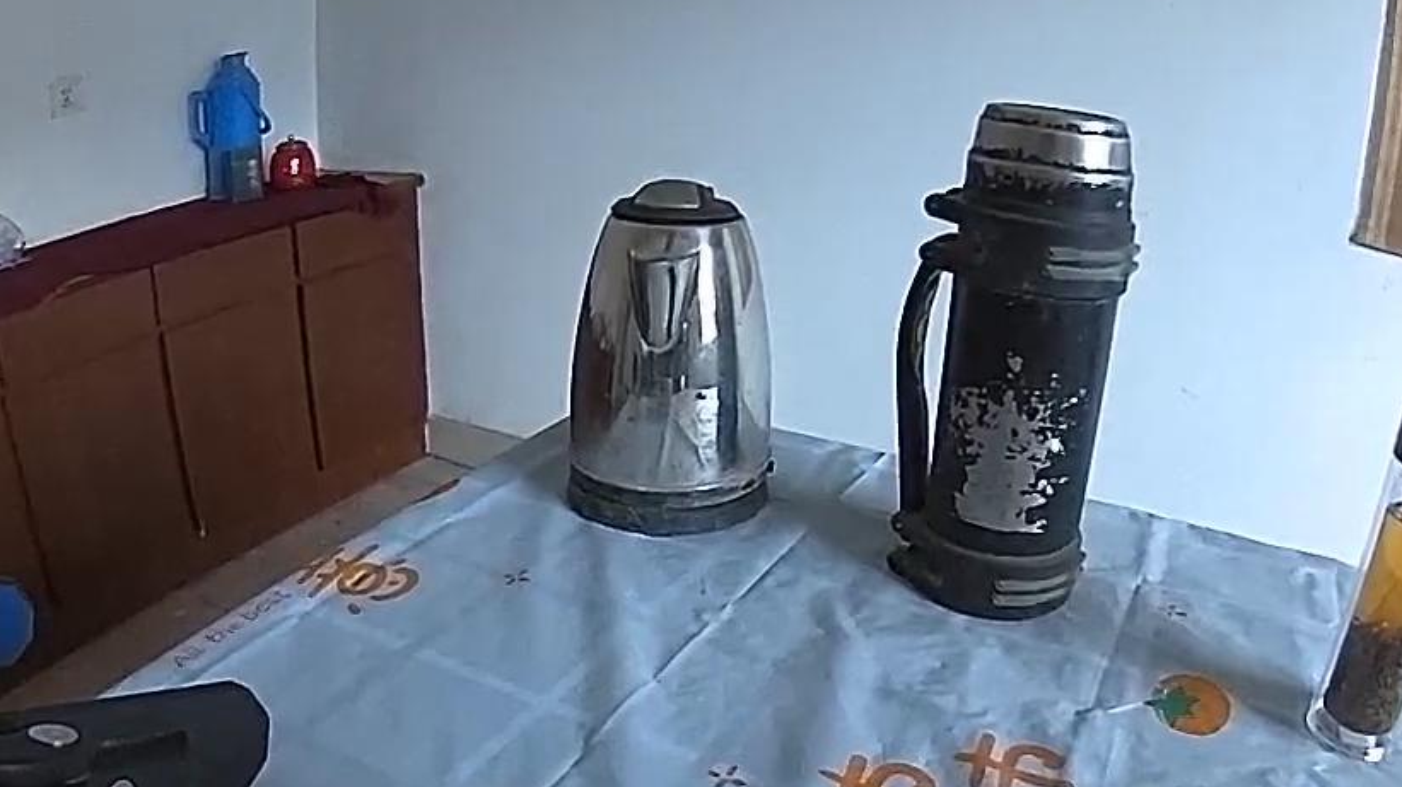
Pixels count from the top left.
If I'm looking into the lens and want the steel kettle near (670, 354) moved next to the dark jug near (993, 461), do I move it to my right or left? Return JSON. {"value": "left"}
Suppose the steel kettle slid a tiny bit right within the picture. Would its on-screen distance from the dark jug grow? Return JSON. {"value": "no"}
